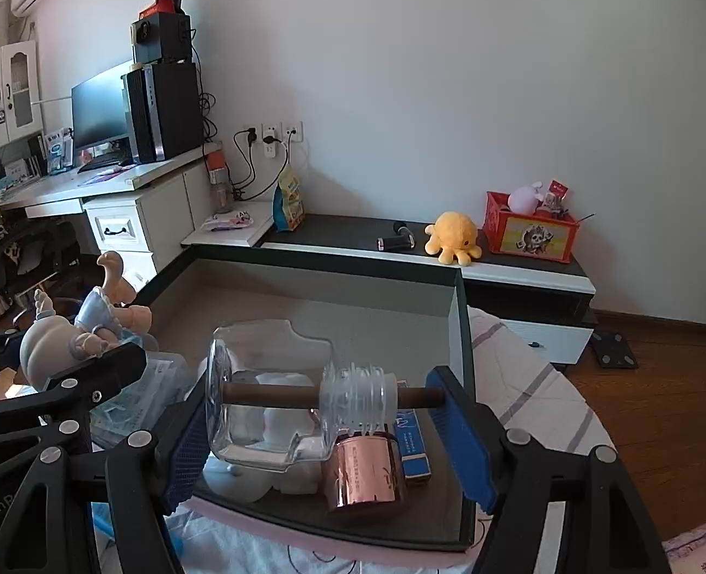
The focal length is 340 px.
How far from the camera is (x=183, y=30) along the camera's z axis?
34.64 inches

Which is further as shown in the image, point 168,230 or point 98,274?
point 98,274

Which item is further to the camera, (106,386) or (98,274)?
(98,274)

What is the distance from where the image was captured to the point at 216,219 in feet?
3.984

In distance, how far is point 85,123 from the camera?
3.631 ft

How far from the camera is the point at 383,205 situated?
1.317 m

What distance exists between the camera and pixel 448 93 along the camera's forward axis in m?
1.043

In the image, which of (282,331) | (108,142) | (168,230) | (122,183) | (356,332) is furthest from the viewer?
(108,142)

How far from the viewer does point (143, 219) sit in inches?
35.60

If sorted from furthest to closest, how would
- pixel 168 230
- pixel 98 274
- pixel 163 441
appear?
pixel 98 274 > pixel 168 230 > pixel 163 441

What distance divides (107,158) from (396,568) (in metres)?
1.743

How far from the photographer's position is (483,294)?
1054 millimetres

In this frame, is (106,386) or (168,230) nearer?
(106,386)

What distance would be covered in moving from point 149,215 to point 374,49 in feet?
3.217

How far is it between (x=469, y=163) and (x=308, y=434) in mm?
1278

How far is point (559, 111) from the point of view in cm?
97.9

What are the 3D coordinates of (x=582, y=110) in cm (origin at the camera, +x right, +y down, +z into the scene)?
(92.1, -68.3, 94.7)

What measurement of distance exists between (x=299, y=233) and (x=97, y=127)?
45.89 inches

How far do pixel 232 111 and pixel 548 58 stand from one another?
1281 mm

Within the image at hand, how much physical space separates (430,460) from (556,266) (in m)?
1.110

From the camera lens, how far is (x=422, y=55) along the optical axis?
3.218 feet

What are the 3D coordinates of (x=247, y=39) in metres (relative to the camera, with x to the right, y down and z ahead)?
(-0.396, -0.981, 1.011)

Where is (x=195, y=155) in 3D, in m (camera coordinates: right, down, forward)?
(-0.598, -0.513, 1.120)
